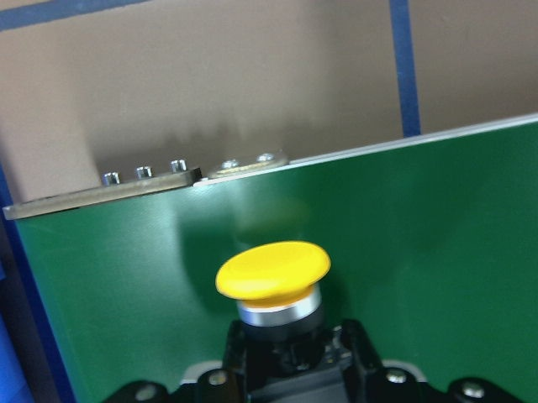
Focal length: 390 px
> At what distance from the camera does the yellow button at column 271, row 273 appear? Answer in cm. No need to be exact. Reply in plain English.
Roughly 14 cm.
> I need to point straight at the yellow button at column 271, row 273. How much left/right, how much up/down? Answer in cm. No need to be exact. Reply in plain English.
1 cm left and 4 cm up should do it.
